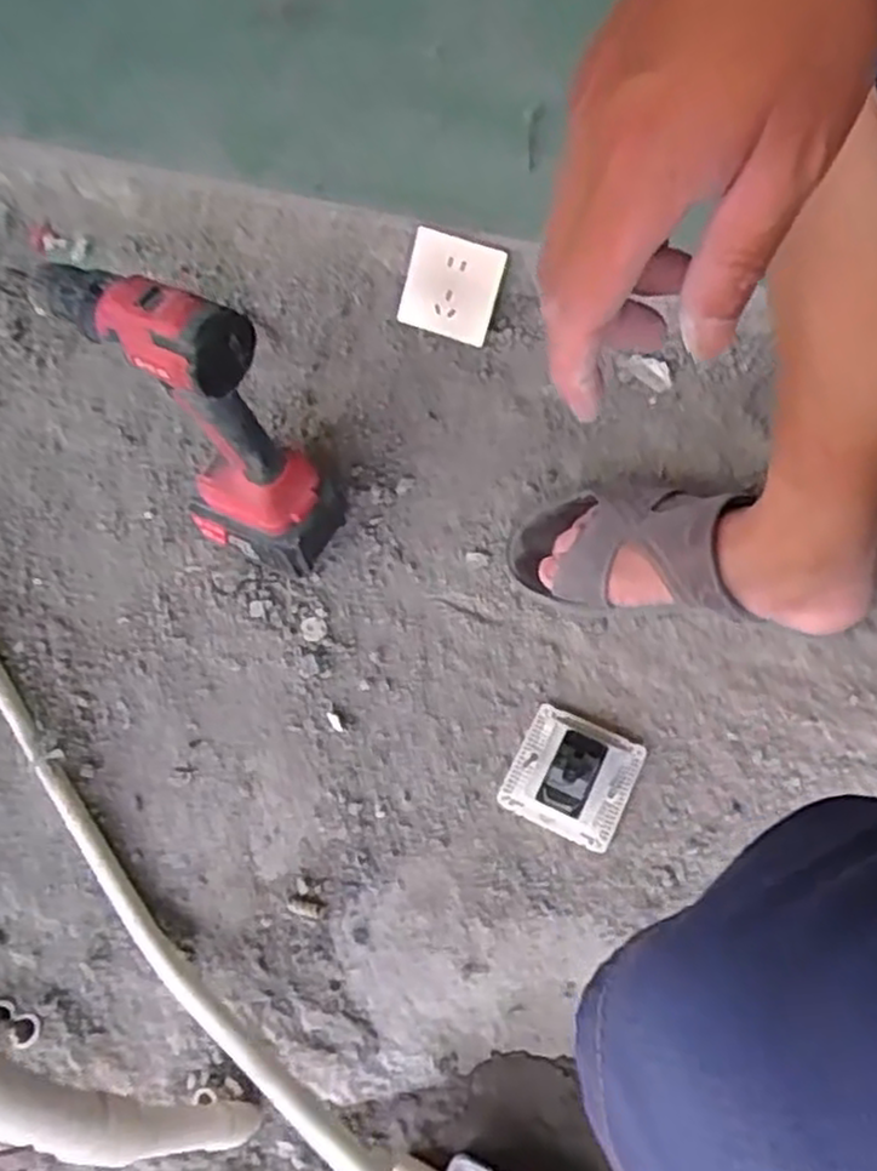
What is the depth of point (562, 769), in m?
0.609
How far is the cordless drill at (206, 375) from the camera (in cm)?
63.6
